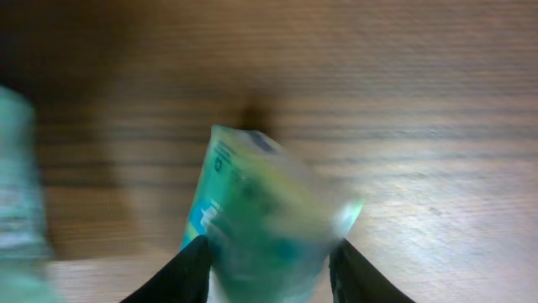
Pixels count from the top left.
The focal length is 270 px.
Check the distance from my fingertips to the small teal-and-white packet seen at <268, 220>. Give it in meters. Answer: From the end effector fingertips to the small teal-and-white packet seen at <268, 220> it is 0.017 m.
